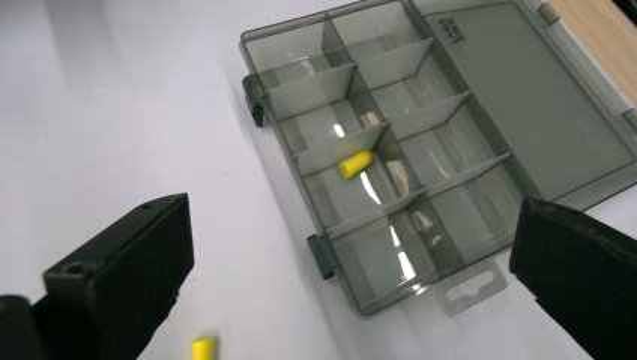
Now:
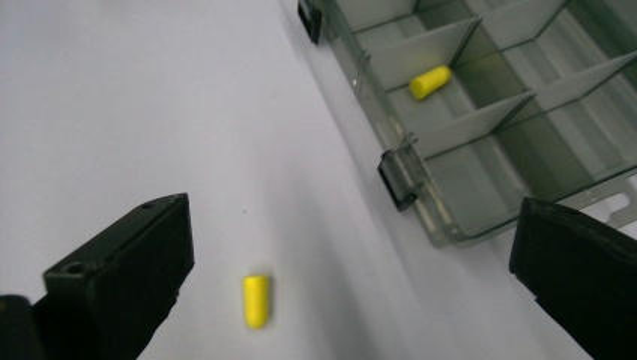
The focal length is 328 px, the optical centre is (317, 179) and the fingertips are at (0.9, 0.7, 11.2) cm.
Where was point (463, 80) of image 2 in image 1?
[383, 161]
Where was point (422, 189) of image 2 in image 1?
[337, 270]
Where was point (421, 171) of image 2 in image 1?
[335, 257]
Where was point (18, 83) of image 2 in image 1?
out of view
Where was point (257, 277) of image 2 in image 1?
[204, 340]
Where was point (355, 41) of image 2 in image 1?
[286, 142]
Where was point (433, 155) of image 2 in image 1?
[353, 229]
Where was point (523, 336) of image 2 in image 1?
out of view
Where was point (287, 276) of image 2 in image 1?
[230, 338]
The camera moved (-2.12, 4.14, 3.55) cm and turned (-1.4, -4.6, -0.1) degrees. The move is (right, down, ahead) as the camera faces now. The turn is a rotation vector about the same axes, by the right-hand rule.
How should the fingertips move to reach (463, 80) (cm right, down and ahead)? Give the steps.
Match in image 1: (383, 161)
Lens distortion: small
Without the rotation = (383, 161) rotated by (1.4, 4.6, 0.1) degrees = (411, 153)
Parallax in y = 153 − 80 = 73 px
Pixels from centre = 153 − 179 = -26 px
Depth = (focal length × move down − pixels from centre × move ahead) ÷ parallax = (328 × 4.14 − (-26) × 3.55) ÷ 73 = (1357.92 − (-92.3)) ÷ 73 = 1450.22 ÷ 73 = 19.9 cm
Right of the camera = (x − centre x) × depth ÷ focal length = (463 − 317) × 19.9 ÷ 328 = 8.9 cm
Down from the camera = (y − centre y) × depth ÷ focal length = (80 − 179) × 19.9 ÷ 328 = -6.0 cm
From the fingertips = (right, down, depth) − fingertips = (8.9, -6.0, 19.9) − (0.9, 0.7, 11.2) = (8.0, -6.7, 8.7) cm
Between the fingers? no
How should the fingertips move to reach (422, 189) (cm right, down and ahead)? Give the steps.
Match in image 1: (337, 270)
Lens distortion: small
Without the rotation = (337, 270) rotated by (1.4, 4.6, 0.1) degrees = (363, 262)
Parallax in y = 262 − 189 = 73 px
Pixels from centre = 262 − 179 = 83 px
Depth = (focal length × move down − pixels from centre × move ahead) ÷ parallax = (328 × 4.14 − 83 × 3.55) ÷ 73 = (1357.92 − 294.65) ÷ 73 = 1063.27 ÷ 73 = 14.6 cm
Right of the camera = (x − centre x) × depth ÷ focal length = (422 − 317) × 14.6 ÷ 328 = 4.7 cm
Down from the camera = (y − centre y) × depth ÷ focal length = (189 − 179) × 14.6 ÷ 328 = 0.4 cm
From the fingertips = (right, down, depth) − fingertips = (4.7, 0.4, 14.6) − (0.9, 0.7, 11.2) = (3.8, -0.3, 3.4) cm
Between the fingers? no
